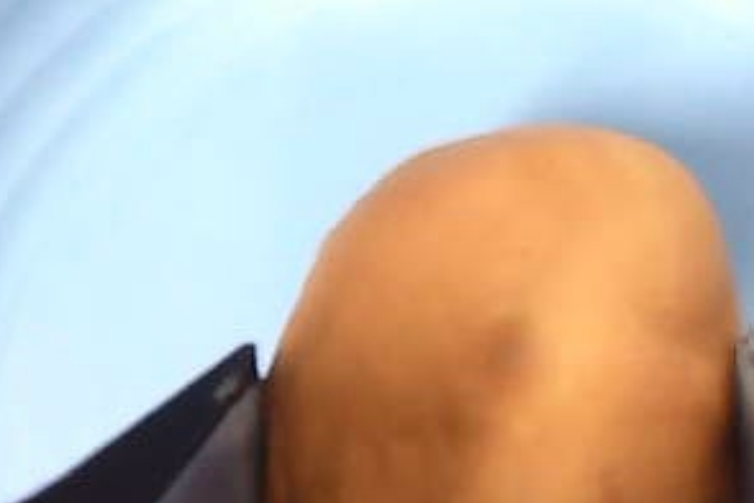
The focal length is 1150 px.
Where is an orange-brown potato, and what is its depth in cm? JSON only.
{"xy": [498, 491], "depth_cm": 10.2}
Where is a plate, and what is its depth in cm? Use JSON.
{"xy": [73, 186], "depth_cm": 18.2}
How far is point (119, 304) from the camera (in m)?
0.179
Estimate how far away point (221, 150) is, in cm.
18.3
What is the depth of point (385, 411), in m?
0.109
